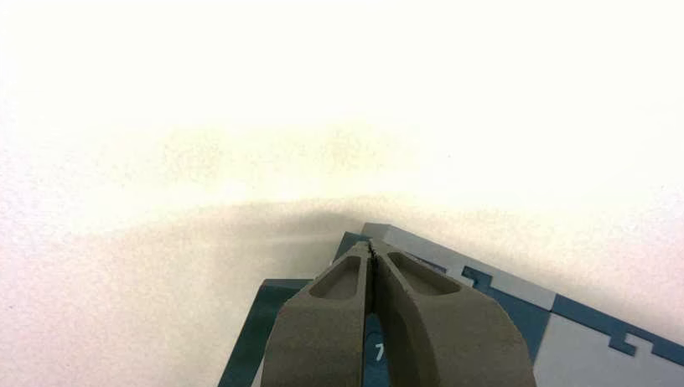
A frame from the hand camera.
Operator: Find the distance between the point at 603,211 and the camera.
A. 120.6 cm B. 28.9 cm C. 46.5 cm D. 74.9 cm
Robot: B
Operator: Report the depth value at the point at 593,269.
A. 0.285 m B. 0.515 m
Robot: A
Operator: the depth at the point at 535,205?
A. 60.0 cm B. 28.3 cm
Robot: B
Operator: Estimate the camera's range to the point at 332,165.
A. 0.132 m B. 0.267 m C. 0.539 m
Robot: B
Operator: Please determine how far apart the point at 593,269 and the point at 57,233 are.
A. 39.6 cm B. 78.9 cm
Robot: A
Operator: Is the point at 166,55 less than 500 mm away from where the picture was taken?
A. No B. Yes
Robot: B
